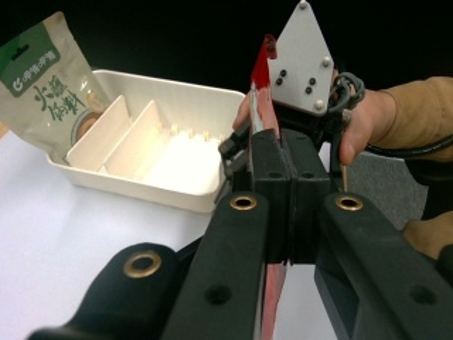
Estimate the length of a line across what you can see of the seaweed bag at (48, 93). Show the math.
True size ≈ 12.2 cm
Edges: (6, 124), (88, 66)
Apparent size = √((88 − 6)² + (124 − 66)²) = 100 px
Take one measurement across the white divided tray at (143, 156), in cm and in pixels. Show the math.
True size ≈ 15.8 cm
Edges: (130, 196), (156, 80)
Apparent size = √((156 − 130)² + (196 − 80)²) = 119 px
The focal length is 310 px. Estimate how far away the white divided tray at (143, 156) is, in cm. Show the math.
Depth = focal length × true size ÷ apparent size = 310 × 15.8 ÷ 119 = 41.2 cm
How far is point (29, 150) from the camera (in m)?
0.444
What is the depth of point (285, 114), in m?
0.252
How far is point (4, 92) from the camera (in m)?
0.310
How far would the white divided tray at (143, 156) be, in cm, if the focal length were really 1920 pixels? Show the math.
Depth = focal length × true size ÷ apparent size = 1920 × 15.8 ÷ 119 = 254.9 cm
